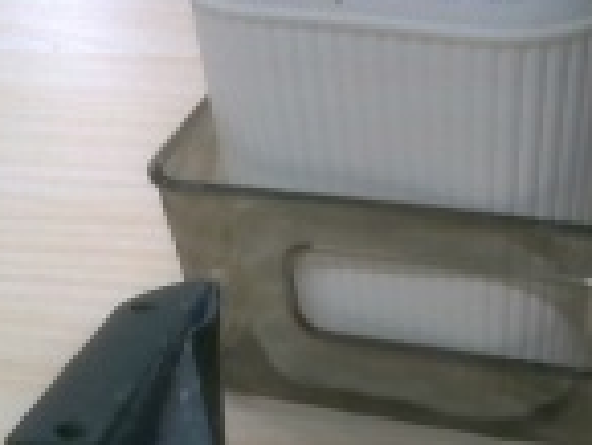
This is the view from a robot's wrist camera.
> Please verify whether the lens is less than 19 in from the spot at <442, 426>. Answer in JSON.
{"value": true}
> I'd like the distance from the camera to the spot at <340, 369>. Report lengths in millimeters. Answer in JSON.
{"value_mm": 247}
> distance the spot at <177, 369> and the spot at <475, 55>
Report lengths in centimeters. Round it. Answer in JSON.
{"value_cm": 11}
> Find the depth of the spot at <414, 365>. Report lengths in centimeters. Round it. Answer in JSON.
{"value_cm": 24}
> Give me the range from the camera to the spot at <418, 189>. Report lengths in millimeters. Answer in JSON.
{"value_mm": 203}
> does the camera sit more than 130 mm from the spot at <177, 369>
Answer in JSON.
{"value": false}
